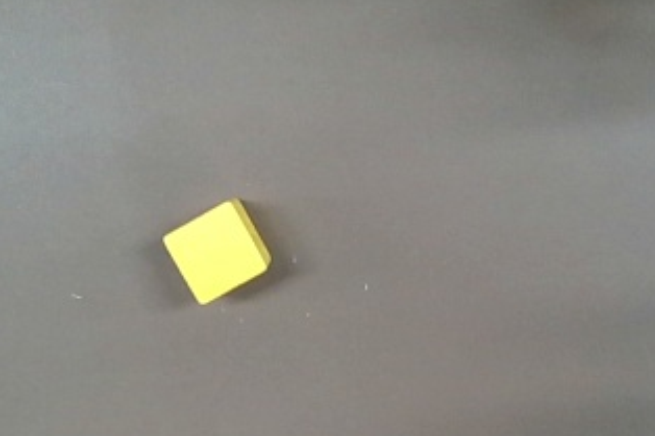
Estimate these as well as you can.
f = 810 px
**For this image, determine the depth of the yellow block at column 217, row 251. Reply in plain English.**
The depth of the yellow block at column 217, row 251 is 0.500m.

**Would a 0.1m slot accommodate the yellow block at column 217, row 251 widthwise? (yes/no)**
Yes.

